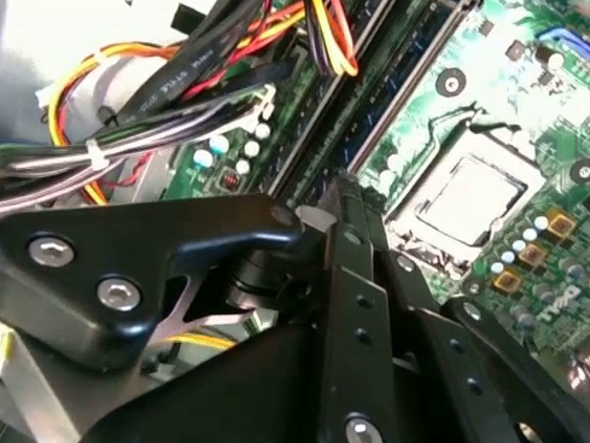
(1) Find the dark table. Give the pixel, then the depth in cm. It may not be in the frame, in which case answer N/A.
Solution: N/A
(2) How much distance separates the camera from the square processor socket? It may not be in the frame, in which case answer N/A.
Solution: 20.7 centimetres
